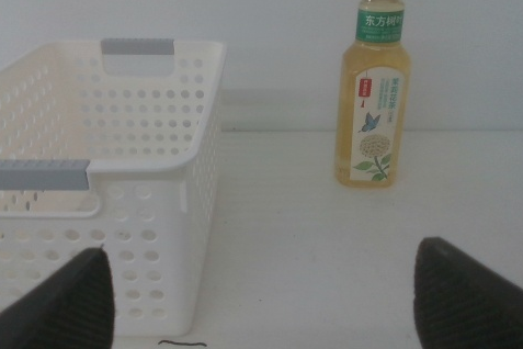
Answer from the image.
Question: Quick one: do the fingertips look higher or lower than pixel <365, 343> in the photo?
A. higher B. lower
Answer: A. higher

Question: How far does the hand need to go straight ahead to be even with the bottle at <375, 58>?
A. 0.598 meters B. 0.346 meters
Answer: B. 0.346 meters

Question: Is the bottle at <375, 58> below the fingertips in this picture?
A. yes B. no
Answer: B. no

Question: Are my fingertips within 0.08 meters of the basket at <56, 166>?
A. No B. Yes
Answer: A. No

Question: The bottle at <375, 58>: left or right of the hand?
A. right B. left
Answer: A. right

